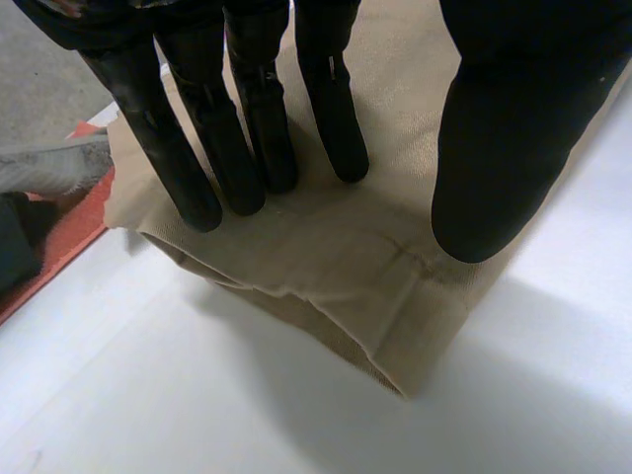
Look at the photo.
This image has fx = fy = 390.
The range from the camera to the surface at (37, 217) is 31 centimeters.
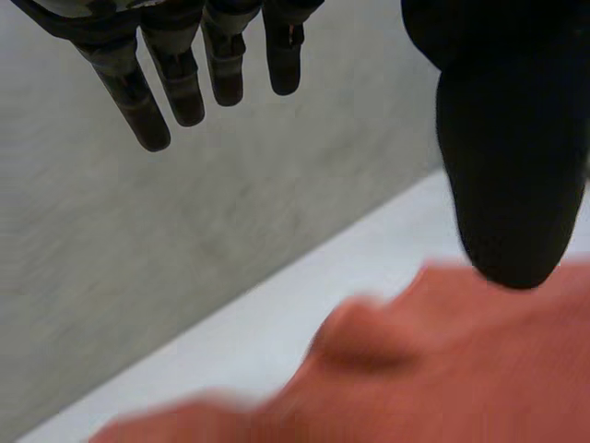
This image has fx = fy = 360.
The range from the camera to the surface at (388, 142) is 86 centimeters.
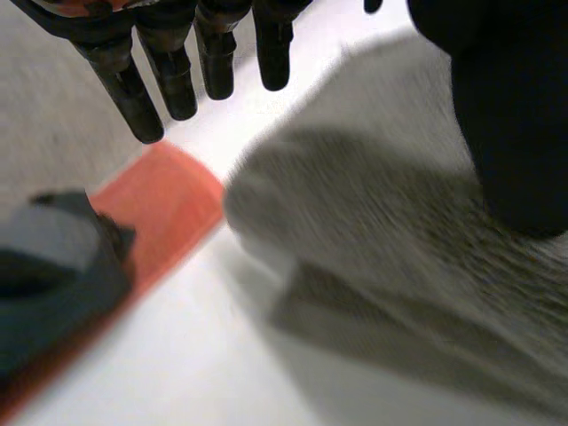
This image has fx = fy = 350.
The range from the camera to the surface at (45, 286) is 26 centimeters.
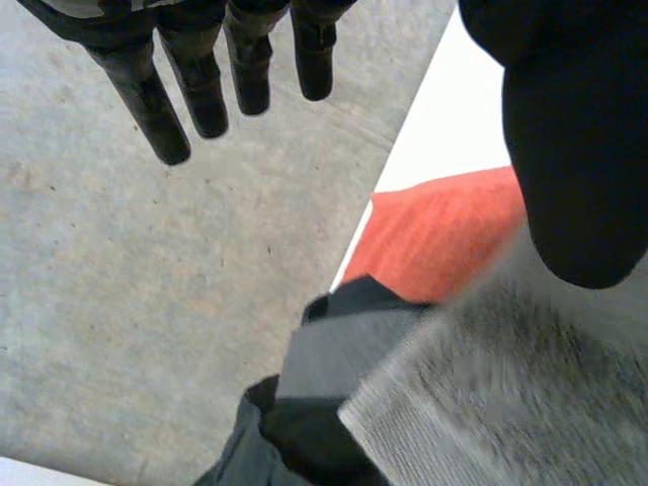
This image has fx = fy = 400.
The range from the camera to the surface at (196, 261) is 53 centimeters.
